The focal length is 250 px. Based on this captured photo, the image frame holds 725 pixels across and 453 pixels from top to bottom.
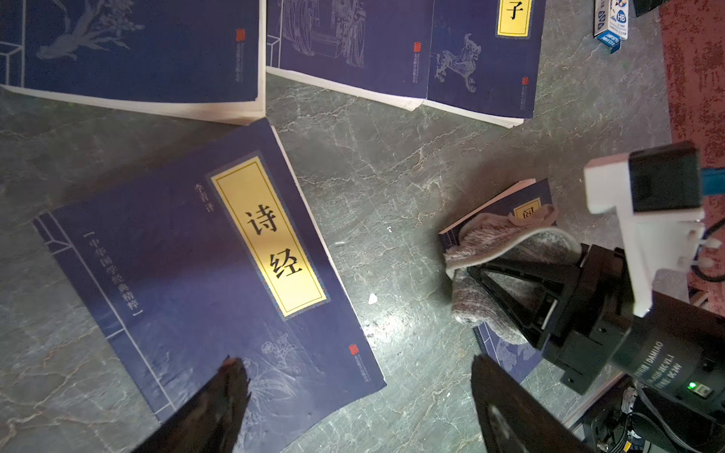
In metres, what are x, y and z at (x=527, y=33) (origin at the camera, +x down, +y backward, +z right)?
(-0.180, -0.256, 0.169)

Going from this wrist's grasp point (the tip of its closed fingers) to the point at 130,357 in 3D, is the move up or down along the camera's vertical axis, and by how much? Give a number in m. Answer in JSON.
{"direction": "down", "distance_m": 0.018}

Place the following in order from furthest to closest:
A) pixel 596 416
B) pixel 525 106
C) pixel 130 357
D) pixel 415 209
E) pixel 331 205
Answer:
pixel 596 416, pixel 525 106, pixel 415 209, pixel 331 205, pixel 130 357

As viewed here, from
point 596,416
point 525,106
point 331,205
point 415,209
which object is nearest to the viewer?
point 331,205

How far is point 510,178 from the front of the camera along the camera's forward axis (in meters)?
0.29

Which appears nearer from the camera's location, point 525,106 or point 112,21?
point 112,21

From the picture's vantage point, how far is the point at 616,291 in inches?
6.68

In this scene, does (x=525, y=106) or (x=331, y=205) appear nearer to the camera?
(x=331, y=205)

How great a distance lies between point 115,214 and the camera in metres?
0.13

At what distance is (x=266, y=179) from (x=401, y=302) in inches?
6.16

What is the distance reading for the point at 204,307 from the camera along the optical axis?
0.15 metres

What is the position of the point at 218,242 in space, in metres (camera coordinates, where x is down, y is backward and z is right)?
(0.010, -0.145, -0.081)

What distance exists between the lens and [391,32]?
20.8 centimetres

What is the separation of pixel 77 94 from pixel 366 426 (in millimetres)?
291

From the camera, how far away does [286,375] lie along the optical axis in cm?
16.4

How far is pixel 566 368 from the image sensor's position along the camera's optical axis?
0.586 feet

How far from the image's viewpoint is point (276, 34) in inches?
7.24

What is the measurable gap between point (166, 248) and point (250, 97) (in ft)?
0.30

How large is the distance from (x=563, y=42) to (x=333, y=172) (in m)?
0.35

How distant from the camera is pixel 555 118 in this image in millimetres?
317

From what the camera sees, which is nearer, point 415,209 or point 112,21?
point 112,21

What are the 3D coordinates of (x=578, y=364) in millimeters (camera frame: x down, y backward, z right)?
(89, -172, 148)

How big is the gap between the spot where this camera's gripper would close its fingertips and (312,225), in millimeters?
79

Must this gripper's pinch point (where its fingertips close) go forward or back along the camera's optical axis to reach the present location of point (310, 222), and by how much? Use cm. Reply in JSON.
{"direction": "forward", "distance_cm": 5.4}

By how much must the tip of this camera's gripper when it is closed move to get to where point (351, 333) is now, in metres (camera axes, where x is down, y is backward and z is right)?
(0.019, -0.076, -0.006)

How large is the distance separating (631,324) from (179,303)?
263mm

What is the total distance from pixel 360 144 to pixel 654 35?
55.7cm
